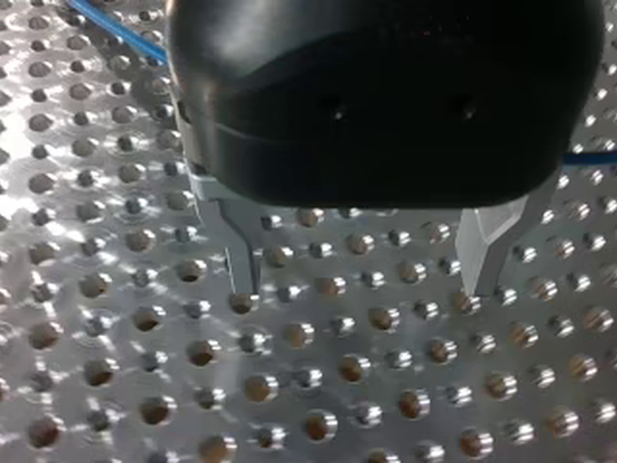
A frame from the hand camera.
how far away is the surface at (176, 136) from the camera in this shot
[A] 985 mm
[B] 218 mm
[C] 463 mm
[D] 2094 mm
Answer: [B]
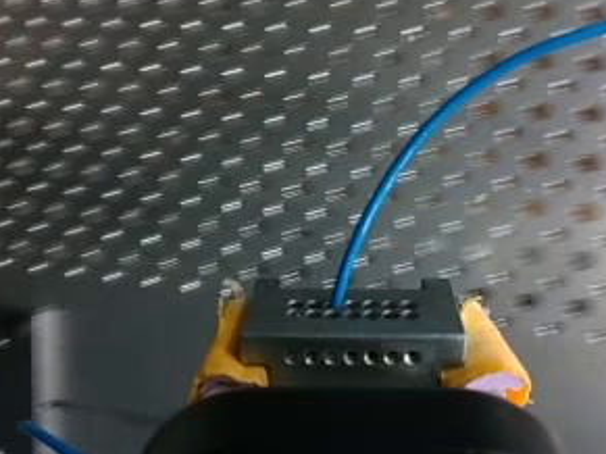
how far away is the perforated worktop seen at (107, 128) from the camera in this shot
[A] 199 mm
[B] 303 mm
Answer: [B]
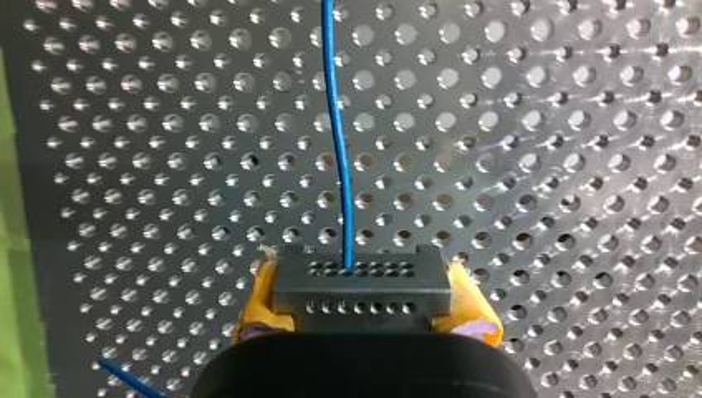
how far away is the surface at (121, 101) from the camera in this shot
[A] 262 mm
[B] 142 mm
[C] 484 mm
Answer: [A]
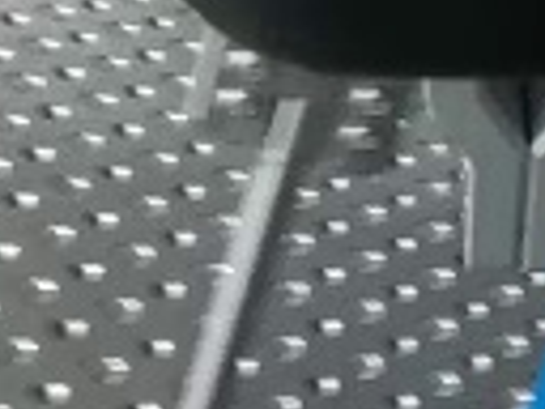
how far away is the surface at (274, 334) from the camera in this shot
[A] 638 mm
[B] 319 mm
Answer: [B]
